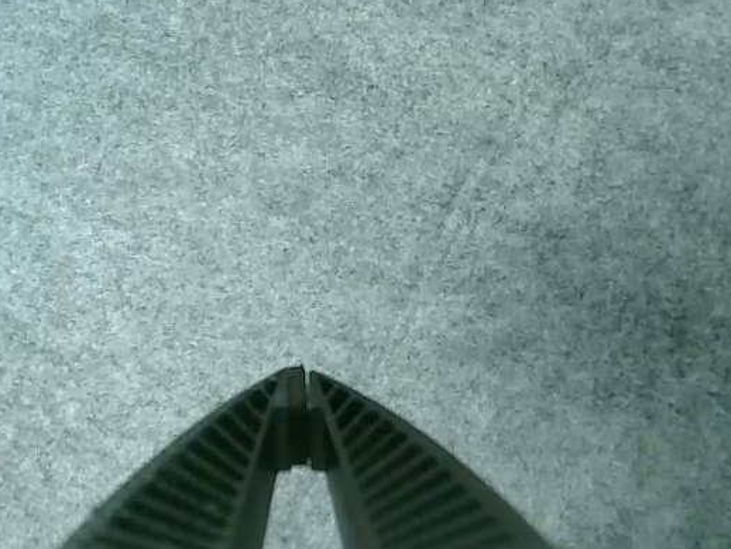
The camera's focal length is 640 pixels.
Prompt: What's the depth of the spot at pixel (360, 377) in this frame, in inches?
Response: Approximately 10.1 in

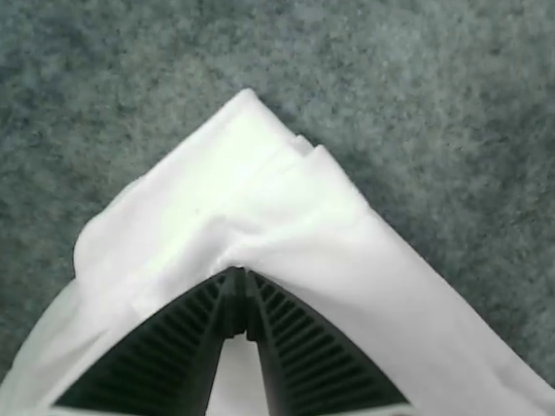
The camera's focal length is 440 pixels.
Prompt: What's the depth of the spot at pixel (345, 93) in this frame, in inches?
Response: Approximately 5.0 in

